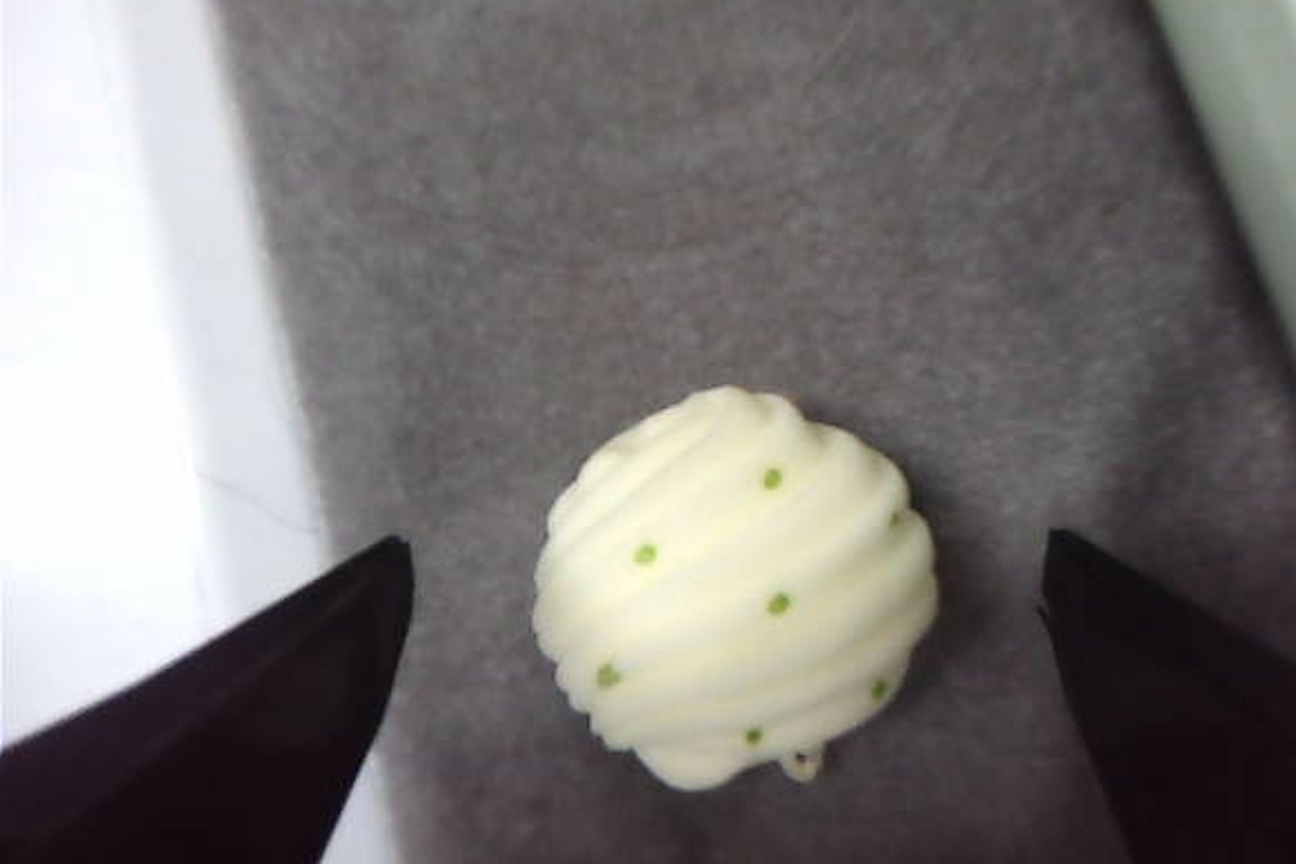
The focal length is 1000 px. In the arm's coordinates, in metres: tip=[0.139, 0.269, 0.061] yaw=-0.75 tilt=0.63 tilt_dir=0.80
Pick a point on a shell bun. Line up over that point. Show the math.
Shell bun: pixel (739, 614)
Spot straight below the gripper: (735, 569)
Error right in the picture ~ 0.000 m
Error up in the picture ~ -0.006 m
Picture right, in the arm's axes = (cos(yaw), sin(yaw)) = (cos(-0.75), sin(-0.75)) = (0.732, -0.682)
Picture up, in the arm's axes = (-sin(yaw), cos(yaw)) = (0.682, 0.732)
Move = error right * picture right + error up * picture up = 0.000 * (0.732, -0.682) + (-0.006) * (0.682, 0.732) = (-0.004, -0.004) m
New position = tip + move = (0.139, 0.269) + (-0.004, -0.004) = (0.135, 0.265) m
Distance to move = sqrt((-0.004)**2 + (-0.004)**2) = 0.006 m
Lined up before the move (within 0.02 m)? 0.006 < 0.02, so yes
